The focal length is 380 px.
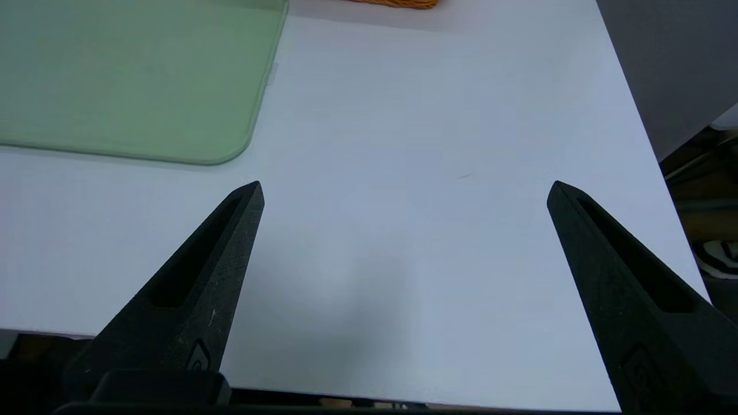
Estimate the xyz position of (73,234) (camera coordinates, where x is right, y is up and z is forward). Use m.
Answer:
(-0.227, -0.019, 0.282)

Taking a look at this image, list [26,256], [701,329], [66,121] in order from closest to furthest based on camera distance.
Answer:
[701,329], [26,256], [66,121]

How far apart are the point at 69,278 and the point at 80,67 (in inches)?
8.59

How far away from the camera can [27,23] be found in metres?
0.378

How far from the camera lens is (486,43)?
1.442 feet

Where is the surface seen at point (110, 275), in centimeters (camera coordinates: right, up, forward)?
(-19.0, -4.8, 27.0)

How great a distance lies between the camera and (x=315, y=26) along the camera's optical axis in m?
0.423

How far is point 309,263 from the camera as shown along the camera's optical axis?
28.9 centimetres

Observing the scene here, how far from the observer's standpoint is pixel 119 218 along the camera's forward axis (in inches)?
11.47

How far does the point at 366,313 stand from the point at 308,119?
19.1cm

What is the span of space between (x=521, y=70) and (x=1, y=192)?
19.71 inches

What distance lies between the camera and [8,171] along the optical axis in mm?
301

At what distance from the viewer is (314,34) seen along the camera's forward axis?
41.6cm

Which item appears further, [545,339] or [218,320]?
[545,339]

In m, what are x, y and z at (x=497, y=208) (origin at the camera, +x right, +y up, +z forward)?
(0.110, 0.001, 0.328)

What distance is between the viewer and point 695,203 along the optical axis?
126.2 cm

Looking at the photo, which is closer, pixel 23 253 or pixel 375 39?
pixel 23 253

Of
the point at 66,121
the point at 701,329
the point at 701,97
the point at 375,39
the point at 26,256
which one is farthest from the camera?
the point at 701,97

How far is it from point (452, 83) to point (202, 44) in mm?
267

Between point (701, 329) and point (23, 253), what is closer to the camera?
point (701, 329)

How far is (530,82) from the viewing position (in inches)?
16.25

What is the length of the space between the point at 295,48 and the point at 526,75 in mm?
257

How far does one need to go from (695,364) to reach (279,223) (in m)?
0.273
